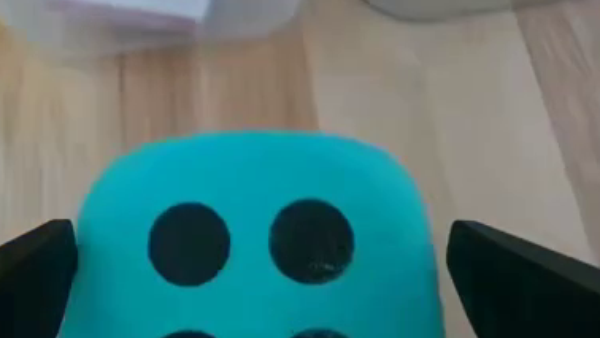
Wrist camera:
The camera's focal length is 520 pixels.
<question>how far between the cyan die located at (253, 283) and the surface at (215, 197)</question>
<answer>Approx. 2cm</answer>
<question>Please determine how far apart the surface at (202, 151) and the surface at (53, 310) are.</question>
<answer>Approx. 5cm</answer>
<question>Estimate the camera's range to the cyan die located at (253, 283).</question>
<answer>Approx. 11cm</answer>
<question>Looking at this photo, what's the depth of the surface at (215, 197)?</question>
<answer>Approx. 11cm</answer>
<question>In this picture, how far from the camera is the surface at (99, 276)?</question>
<answer>Approx. 10cm</answer>
<question>Let me know the depth of the surface at (91, 53).</question>
<answer>Approx. 20cm</answer>
<question>Quick one: depth of the surface at (496, 81)?</question>
<answer>Approx. 21cm</answer>
